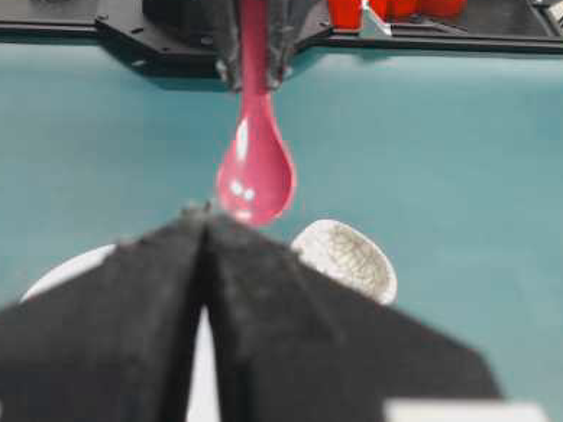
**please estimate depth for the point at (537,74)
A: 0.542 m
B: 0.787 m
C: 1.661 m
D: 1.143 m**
B

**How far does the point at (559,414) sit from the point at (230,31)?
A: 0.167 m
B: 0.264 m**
B

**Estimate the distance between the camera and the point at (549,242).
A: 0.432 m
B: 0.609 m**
B

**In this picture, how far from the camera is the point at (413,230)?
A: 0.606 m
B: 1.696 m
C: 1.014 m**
A

